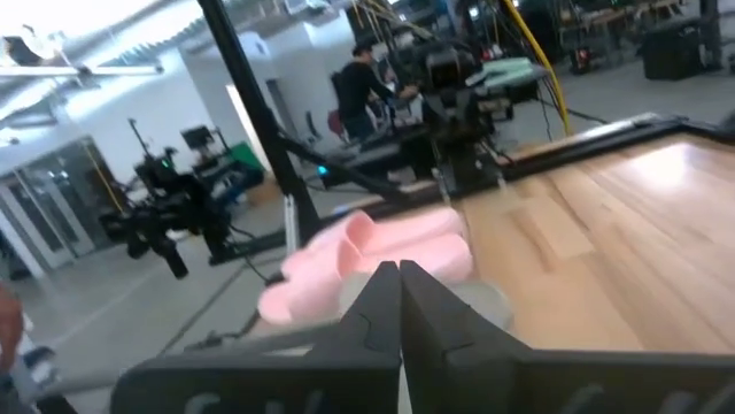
The z-distance from the camera to the point at (41,205) is 512.0 cm.
Given the point at (535,77) and the point at (609,328), the farther one from the lens is the point at (535,77).
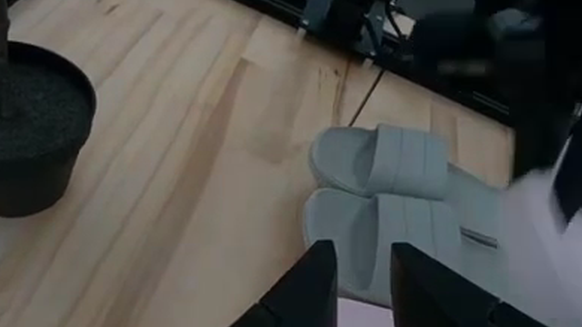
The z-distance from the camera to the point at (479,251) is 45.5 cm.
Given the point at (161,21) and the point at (39,239), the farther one from the lens is the point at (161,21).
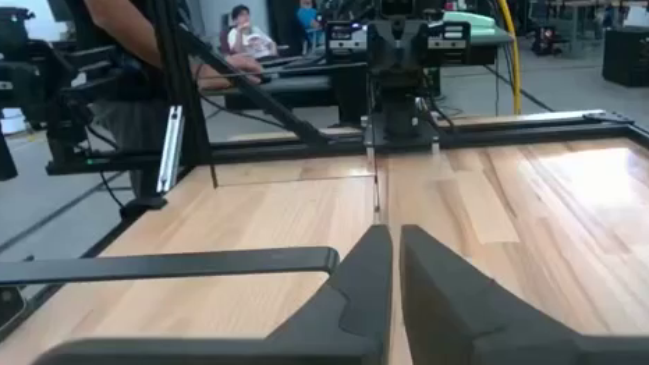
The z-distance from the camera to the point at (198,229) is 57.4 cm.
Given the point at (376,31) and the point at (471,337), the farther one from the lens is the point at (376,31).
